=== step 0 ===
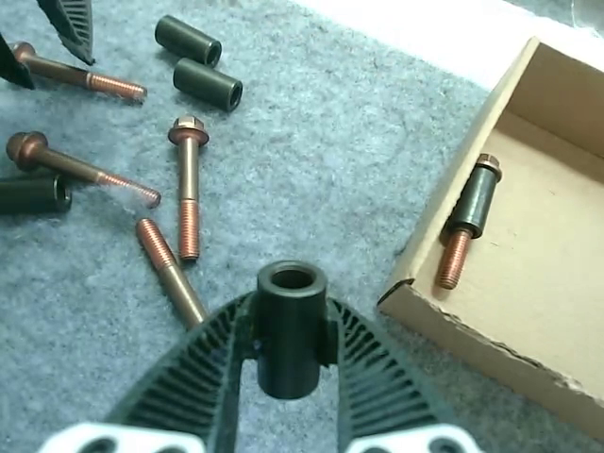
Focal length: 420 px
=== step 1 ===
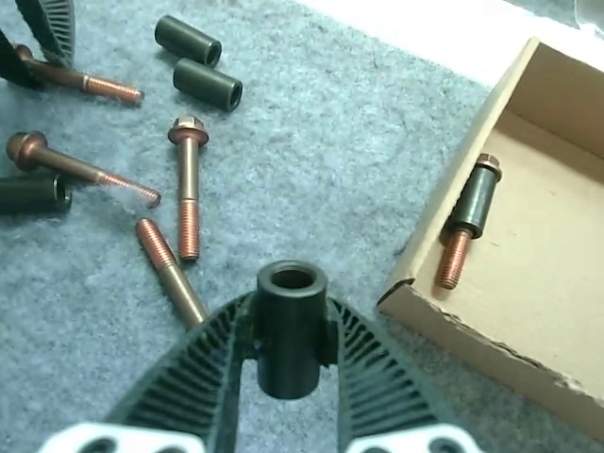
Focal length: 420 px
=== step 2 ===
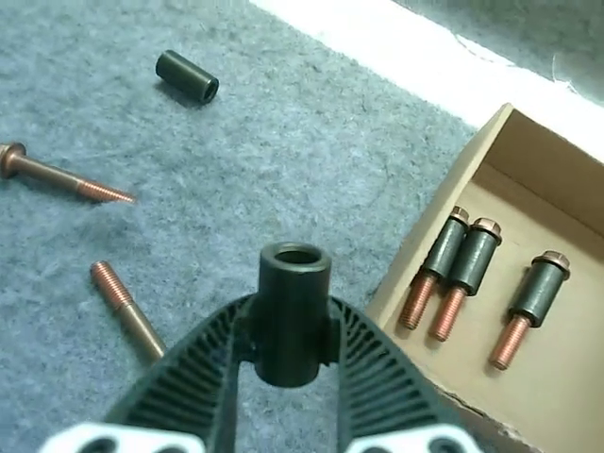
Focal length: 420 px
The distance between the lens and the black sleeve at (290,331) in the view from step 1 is 11.1 cm.
